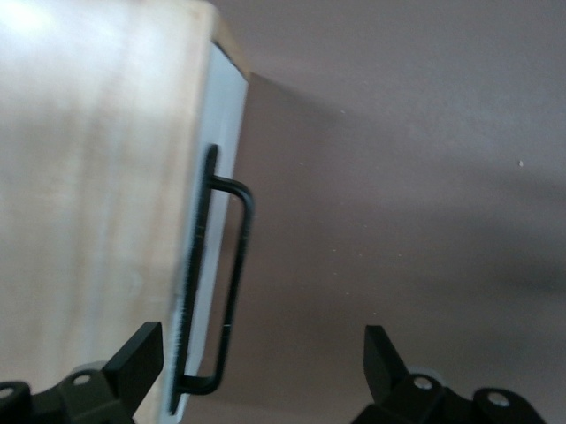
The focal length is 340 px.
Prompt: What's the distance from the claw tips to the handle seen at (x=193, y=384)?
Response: ~0.098 meters

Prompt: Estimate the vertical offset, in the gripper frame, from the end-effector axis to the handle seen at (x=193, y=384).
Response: 0.057 meters down

